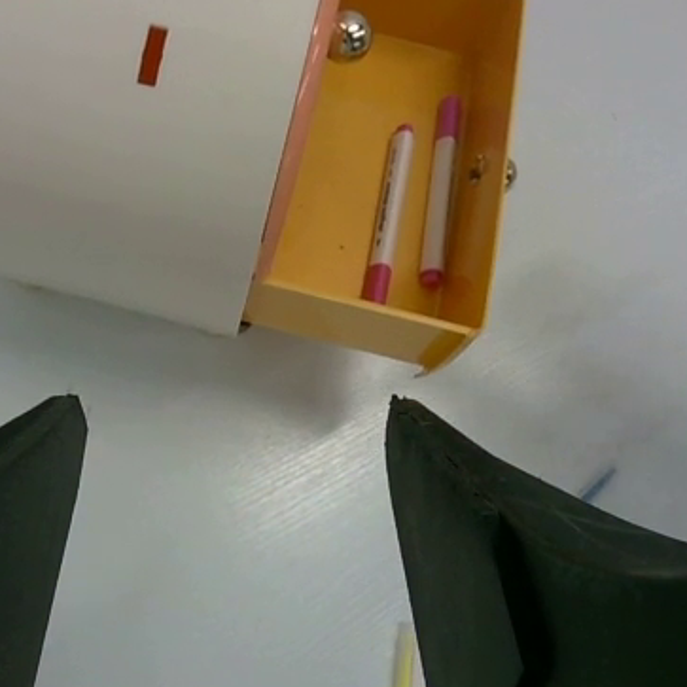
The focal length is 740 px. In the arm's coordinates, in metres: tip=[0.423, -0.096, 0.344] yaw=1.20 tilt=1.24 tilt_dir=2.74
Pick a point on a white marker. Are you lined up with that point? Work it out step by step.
White marker: at (440, 209)
Spot straight below the gripper: (201, 543)
Offset right in the image ~ 0.129 m
Offset up in the image ~ 0.173 m
Image right, in the arm's axes = (cos(yaw), sin(yaw)) = (cos(1.20), sin(1.20)) = (0.362, 0.932)
Image up, in the arm's axes = (-sin(yaw), cos(yaw)) = (-0.932, 0.362)
Move = offset right * image right + offset up * image up = 0.129 * (0.362, 0.932) + 0.173 * (-0.932, 0.362) = (-0.115, 0.183) m
Goal = tip + move = (0.423, -0.096) + (-0.115, 0.183) = (0.308, 0.087) m
Distance to move = sqrt((-0.115)**2 + 0.183**2) = 0.216 m
Lined up (within 0.02 m)? 0.216 >= 0.02, so no
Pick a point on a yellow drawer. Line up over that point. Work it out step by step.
Yellow drawer: at (440, 8)
Spot straight below the gripper: (201, 543)
Offset right in the image ~ 0.131 m
Offset up in the image ~ 0.291 m
Image right, in the arm's axes = (cos(yaw), sin(yaw)) = (cos(1.20), sin(1.20)) = (0.362, 0.932)
Image up, in the arm's axes = (-sin(yaw), cos(yaw)) = (-0.932, 0.362)
Move = offset right * image right + offset up * image up = 0.131 * (0.362, 0.932) + 0.291 * (-0.932, 0.362) = (-0.224, 0.227) m
Goal = tip + move = (0.423, -0.096) + (-0.224, 0.227) = (0.199, 0.131) m
Distance to move = sqrt((-0.224)**2 + 0.227**2) = 0.319 m
Lined up before moving (within 0.02 m)? 0.319 >= 0.02, so no
